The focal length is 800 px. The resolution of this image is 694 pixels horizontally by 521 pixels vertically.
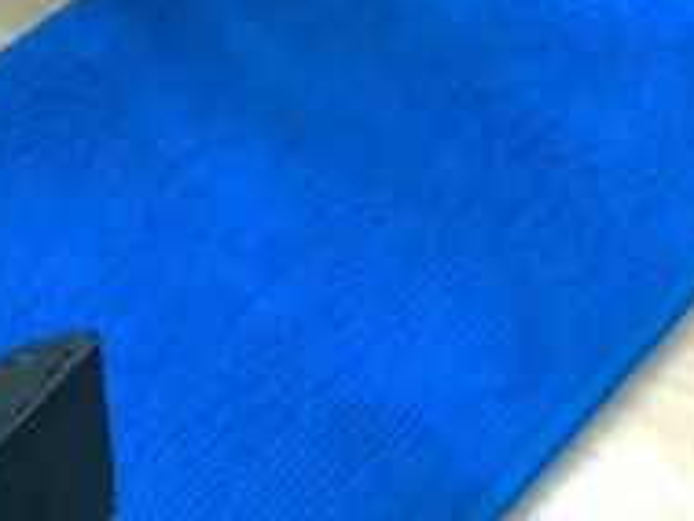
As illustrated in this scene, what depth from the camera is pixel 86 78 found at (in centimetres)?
18.6

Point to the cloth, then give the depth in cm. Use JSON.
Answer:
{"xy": [335, 152], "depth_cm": 17.0}

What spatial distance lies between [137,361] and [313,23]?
89 millimetres

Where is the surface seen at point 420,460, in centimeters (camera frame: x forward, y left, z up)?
(13.3, -1.2, -3.4)

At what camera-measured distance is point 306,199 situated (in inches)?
6.45

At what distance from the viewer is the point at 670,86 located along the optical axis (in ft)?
0.548

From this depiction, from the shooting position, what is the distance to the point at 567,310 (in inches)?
5.65

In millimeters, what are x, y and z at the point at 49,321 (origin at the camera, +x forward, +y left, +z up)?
(157, 58, -12)

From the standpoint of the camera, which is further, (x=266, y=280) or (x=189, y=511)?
(x=266, y=280)

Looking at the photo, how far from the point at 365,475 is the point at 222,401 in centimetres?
2.9

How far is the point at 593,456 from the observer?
131 mm

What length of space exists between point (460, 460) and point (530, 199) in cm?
5.5

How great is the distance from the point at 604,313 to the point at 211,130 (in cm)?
9.1

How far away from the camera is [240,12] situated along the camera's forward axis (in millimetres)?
193

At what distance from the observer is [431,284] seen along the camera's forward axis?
0.149 m

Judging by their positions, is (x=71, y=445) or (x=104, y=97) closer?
(x=71, y=445)

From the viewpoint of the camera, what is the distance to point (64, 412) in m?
0.084

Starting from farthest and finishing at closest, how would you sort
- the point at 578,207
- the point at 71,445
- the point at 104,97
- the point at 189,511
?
the point at 104,97
the point at 578,207
the point at 189,511
the point at 71,445
